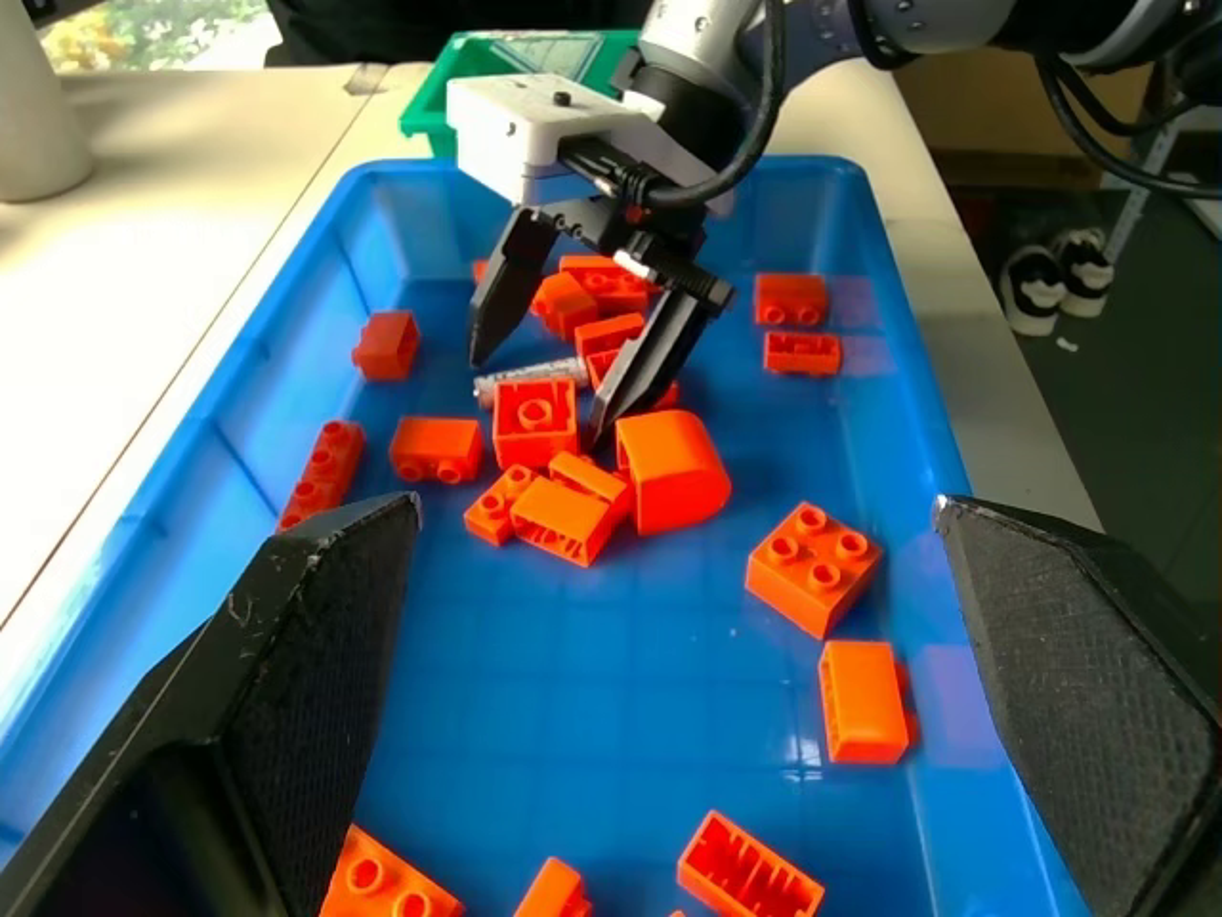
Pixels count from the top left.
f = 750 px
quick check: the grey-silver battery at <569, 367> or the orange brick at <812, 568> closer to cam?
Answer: The orange brick
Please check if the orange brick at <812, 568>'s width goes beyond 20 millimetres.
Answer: Yes
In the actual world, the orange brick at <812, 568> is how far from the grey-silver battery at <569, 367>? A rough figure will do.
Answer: Around 13 centimetres
